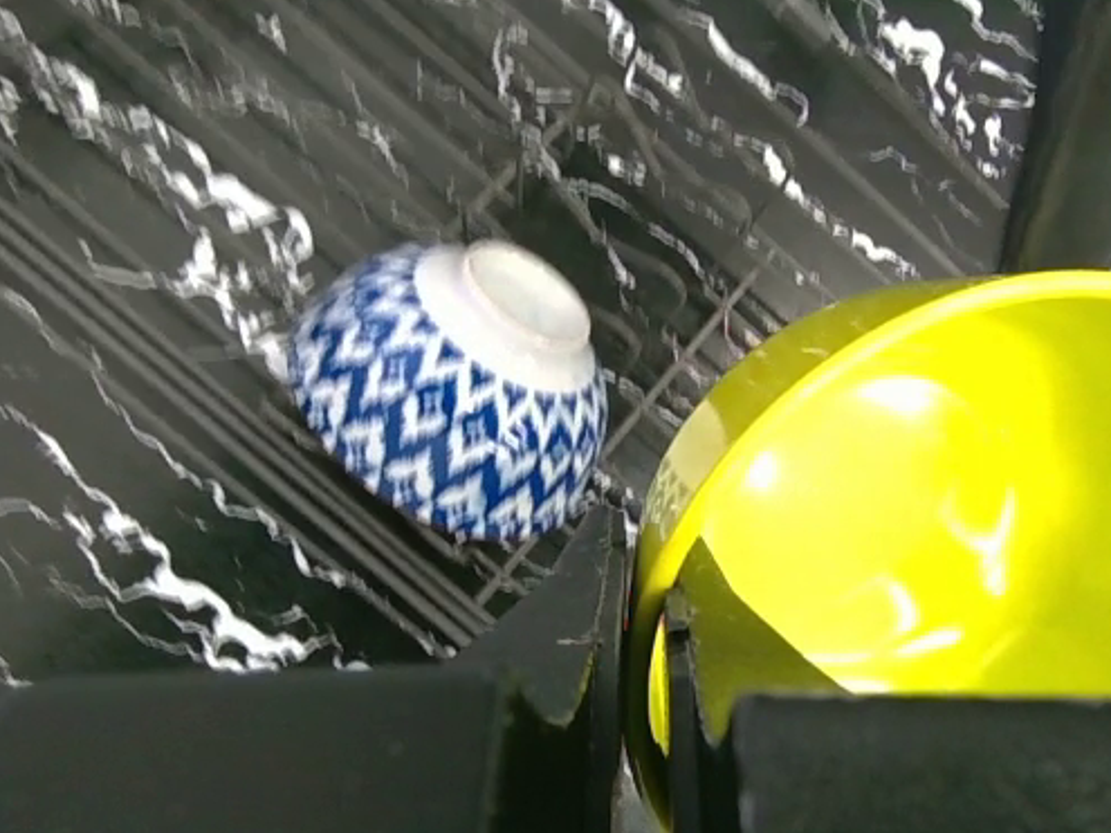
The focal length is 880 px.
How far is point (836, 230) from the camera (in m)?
0.442
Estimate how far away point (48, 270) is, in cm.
34.2
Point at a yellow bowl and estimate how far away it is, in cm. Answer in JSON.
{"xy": [1031, 483], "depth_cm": 16.6}
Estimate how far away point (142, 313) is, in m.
0.348
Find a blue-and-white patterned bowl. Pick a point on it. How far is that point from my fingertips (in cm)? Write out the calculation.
Where the fingertips would meet: at (651, 537), depth: about 14.9 cm
Blue-and-white patterned bowl: at (447, 382), depth: about 26.2 cm
Forward = object depth - fingertip depth = 26.2 - 14.9 = 11.3 cm
Right of the fingertips: about -6.3 cm
Down from the fingertips: about -3.2 cm
Straight-line distance = sqrt(forward^2 + right^2 + down^2) = sqrt(11.3^2 + (-6.3)^2 + (-3.2)^2) = 13.3 cm
